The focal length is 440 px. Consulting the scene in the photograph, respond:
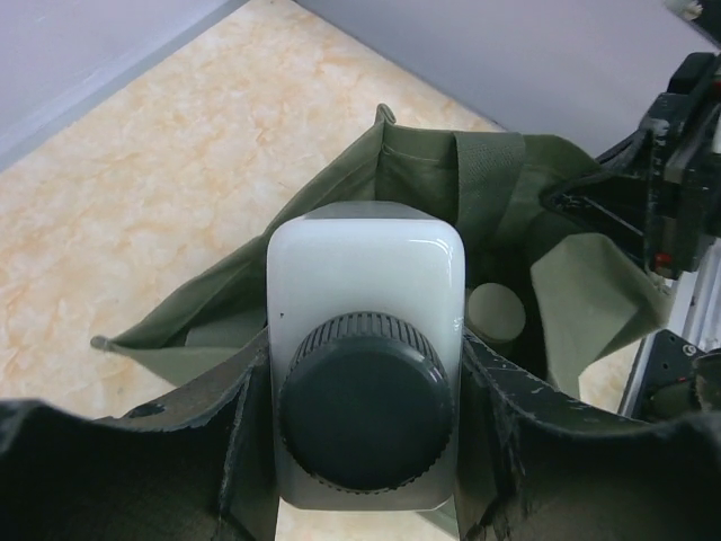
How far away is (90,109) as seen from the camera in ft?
1.700

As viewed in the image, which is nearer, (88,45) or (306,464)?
(306,464)

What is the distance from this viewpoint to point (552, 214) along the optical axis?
30.7 cm

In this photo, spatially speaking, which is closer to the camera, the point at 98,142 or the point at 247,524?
the point at 247,524

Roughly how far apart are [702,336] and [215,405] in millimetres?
649

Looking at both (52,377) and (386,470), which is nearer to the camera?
(386,470)

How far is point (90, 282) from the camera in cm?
43.6

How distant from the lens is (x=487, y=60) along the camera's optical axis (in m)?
0.629

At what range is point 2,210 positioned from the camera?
0.449m

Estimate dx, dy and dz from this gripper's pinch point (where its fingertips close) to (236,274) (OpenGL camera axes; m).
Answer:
(-0.073, 0.017, -0.095)

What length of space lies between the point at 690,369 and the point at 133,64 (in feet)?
2.552

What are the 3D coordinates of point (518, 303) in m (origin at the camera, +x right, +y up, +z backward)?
(0.117, -0.025, -0.338)

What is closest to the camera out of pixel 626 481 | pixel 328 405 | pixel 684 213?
pixel 626 481

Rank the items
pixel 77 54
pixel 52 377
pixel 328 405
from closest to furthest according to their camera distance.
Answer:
pixel 328 405
pixel 52 377
pixel 77 54

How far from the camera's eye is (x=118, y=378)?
40.6cm

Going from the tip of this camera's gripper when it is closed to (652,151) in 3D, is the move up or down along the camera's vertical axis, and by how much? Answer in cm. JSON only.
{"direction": "up", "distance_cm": 7.4}

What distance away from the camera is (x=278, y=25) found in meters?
0.636

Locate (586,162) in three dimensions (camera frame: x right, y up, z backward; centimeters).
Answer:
(13.4, 6.6, -26.6)

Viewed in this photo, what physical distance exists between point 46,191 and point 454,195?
43.9cm

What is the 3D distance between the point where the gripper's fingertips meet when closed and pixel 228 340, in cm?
12.9

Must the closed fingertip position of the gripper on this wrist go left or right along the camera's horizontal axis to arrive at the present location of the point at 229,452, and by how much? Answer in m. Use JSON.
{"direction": "left", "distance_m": 0.027}

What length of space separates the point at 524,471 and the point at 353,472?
0.035 m

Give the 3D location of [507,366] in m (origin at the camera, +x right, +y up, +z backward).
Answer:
(0.032, -0.022, -0.100)

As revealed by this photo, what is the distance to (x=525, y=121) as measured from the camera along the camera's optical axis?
2.189ft

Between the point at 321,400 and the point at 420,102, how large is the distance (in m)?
0.605

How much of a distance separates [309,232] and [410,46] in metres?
0.680

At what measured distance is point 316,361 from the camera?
0.280 feet
